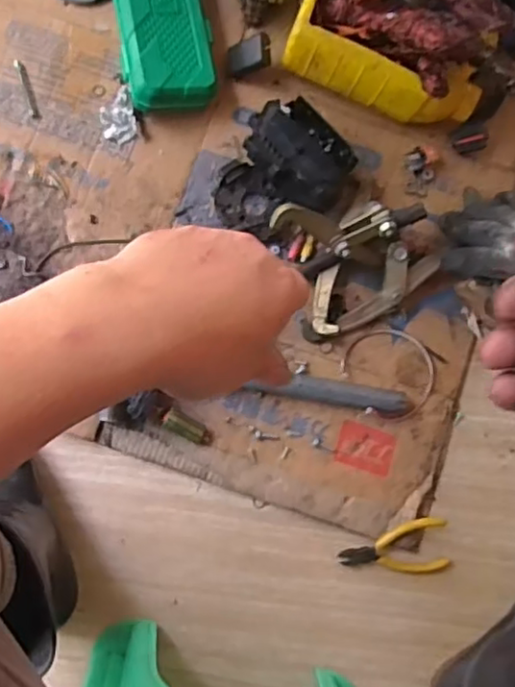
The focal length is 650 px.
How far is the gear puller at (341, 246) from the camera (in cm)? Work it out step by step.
Edge pixels: (270, 218), (427, 218)
Physical size ≈ 16.5 cm
Size in pixels = 427 - 270 = 157 px
Distance from the camera = focal length × physical size / size in pixels = 650 × 16.5 / 157 = 68.3 cm
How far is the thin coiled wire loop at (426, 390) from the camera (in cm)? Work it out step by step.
Edge pixels: (351, 342), (429, 397)
Physical size ≈ 10.5 cm
Size in pixels = √((429 - 351)² + (397 - 342)²) = 95 px
Distance from the camera = focal length × physical size / size in pixels = 650 × 10.5 / 95 = 71.8 cm
